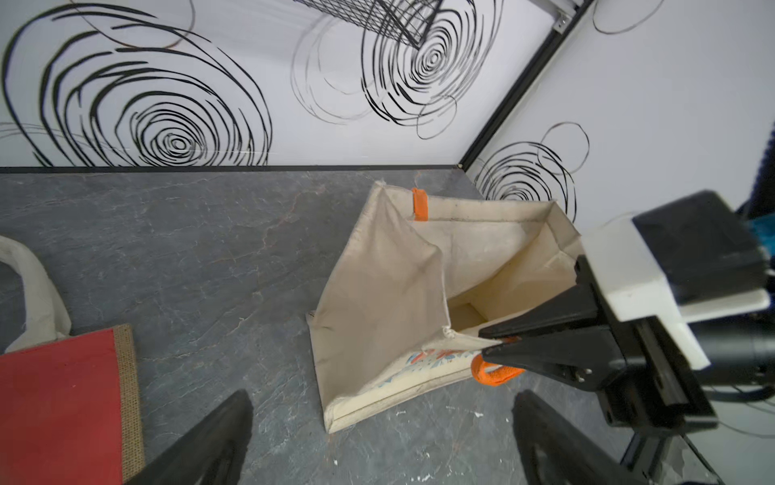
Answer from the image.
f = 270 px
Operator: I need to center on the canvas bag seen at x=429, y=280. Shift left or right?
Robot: right
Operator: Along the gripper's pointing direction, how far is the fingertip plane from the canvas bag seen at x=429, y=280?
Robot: 113 millimetres
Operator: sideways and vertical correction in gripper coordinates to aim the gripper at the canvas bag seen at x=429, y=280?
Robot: 34 millimetres right / 29 millimetres down
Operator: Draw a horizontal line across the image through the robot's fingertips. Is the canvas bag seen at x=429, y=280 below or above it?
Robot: above
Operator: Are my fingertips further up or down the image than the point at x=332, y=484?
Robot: up
